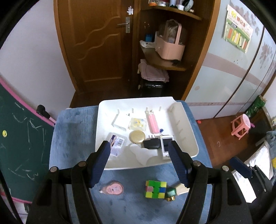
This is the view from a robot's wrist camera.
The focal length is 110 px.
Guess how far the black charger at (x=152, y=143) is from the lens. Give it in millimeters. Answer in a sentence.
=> The black charger at (x=152, y=143) appears at a camera distance of 350 mm.
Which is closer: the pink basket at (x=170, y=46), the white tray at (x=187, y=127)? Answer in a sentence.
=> Of the white tray at (x=187, y=127) and the pink basket at (x=170, y=46), the one nearer the lens is the white tray.
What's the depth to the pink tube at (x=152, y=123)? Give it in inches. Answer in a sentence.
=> The pink tube at (x=152, y=123) appears at a camera distance of 15.6 in.
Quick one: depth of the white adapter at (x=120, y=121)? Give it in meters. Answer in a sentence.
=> The range from the camera to the white adapter at (x=120, y=121) is 0.390 m.
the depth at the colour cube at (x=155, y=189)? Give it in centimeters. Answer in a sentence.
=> The colour cube at (x=155, y=189) appears at a camera distance of 23.9 cm.
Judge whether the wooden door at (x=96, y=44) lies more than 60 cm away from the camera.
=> yes
